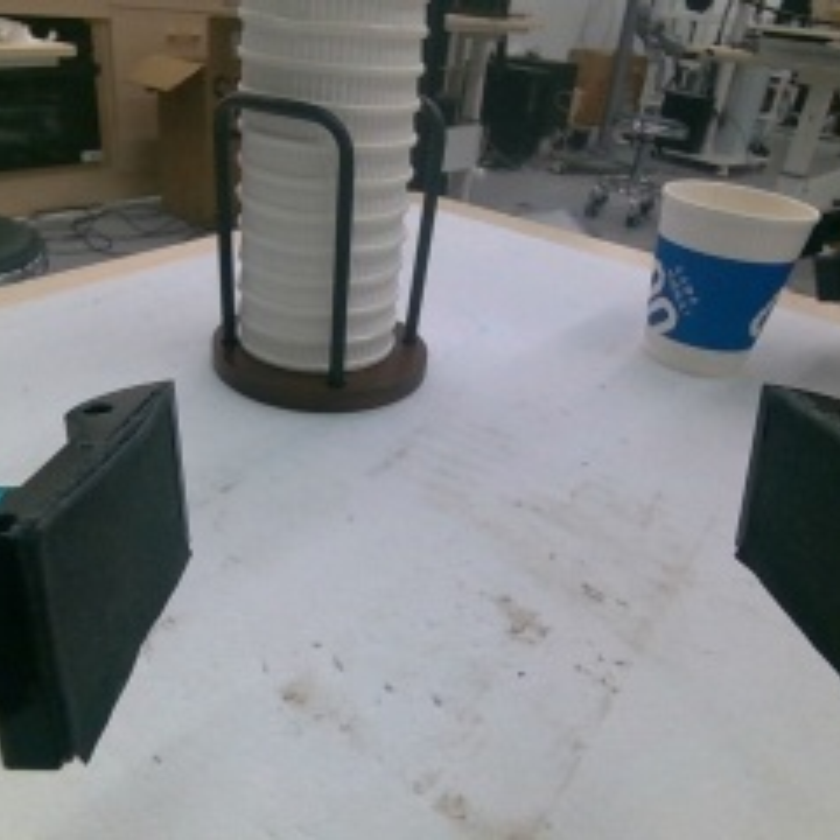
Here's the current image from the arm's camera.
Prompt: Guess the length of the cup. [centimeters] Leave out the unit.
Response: 10.8

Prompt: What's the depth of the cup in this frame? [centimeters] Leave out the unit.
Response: 37.3

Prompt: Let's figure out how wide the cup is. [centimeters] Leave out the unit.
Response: 6.3

